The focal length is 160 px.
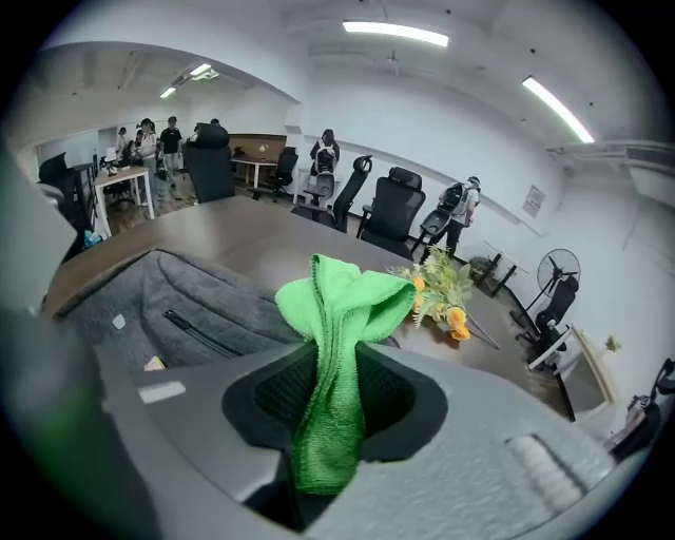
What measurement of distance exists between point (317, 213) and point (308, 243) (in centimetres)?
91.0

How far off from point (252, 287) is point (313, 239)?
30.4cm

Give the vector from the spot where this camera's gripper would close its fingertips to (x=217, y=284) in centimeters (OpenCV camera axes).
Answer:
(-15.5, -2.6, 7.8)

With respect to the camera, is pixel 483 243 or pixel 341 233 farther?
pixel 483 243

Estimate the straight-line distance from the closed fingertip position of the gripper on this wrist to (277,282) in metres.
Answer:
0.222

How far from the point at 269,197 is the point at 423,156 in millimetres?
3247

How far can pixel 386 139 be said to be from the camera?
2.454 m

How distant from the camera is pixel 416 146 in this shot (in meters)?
2.328

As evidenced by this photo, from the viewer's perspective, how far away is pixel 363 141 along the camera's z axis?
8.555ft

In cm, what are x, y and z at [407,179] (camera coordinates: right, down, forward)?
(69.4, -84.8, 142.2)

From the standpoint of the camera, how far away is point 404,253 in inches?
55.92

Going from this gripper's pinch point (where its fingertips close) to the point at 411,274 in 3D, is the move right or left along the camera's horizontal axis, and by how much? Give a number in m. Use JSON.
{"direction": "right", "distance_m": 0.192}

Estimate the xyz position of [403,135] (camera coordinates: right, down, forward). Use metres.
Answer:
(1.175, -2.330, 2.310)

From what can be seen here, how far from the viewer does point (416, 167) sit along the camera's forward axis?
2545 millimetres

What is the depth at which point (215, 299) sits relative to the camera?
17.0cm

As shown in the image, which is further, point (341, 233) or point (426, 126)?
point (426, 126)

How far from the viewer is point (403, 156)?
8.219ft

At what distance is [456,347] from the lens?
26.5 centimetres

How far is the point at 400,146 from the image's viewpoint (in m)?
2.430

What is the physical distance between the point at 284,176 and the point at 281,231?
3.406m

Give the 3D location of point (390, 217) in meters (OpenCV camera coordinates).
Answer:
(0.530, -0.471, 1.540)

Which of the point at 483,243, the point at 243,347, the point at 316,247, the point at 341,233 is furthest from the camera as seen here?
the point at 483,243

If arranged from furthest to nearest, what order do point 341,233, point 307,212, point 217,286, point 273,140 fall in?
point 273,140, point 307,212, point 341,233, point 217,286

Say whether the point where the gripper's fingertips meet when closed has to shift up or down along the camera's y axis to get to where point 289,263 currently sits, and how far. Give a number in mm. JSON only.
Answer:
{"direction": "up", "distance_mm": 56}

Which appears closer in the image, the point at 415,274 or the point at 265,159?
the point at 415,274

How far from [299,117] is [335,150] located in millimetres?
1355

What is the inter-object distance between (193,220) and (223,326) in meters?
0.461
